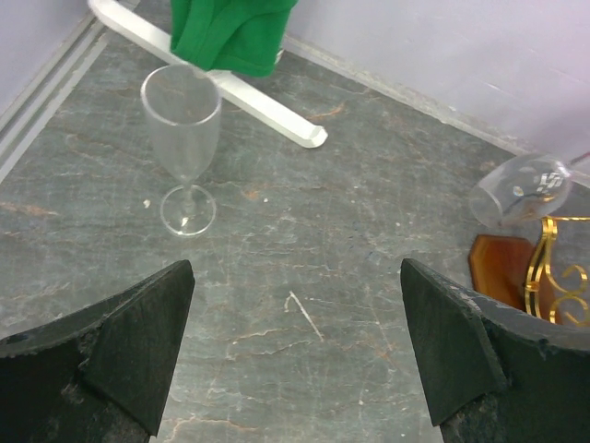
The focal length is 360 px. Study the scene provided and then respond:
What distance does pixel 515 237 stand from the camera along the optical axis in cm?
55.1

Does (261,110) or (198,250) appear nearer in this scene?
(198,250)

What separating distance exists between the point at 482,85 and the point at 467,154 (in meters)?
0.111

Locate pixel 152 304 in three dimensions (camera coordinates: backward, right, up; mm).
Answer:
(-111, -46, -26)

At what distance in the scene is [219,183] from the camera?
46.0 centimetres

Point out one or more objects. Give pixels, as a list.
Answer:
- clear flute [184, 129]

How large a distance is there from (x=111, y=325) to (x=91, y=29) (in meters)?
0.571

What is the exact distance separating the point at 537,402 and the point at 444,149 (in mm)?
581

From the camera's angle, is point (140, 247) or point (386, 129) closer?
point (140, 247)

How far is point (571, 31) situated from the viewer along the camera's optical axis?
446mm

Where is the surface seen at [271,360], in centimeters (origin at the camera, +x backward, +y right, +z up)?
(-39.8, -3.2, -15.5)

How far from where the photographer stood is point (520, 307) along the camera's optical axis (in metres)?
0.498

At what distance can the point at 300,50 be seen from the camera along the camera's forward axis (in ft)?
1.886

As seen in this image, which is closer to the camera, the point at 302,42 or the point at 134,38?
the point at 134,38

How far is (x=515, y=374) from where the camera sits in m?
0.067

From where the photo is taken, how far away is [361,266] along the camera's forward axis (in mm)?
471

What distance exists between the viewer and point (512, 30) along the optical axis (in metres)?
0.461

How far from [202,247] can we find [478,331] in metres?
0.377
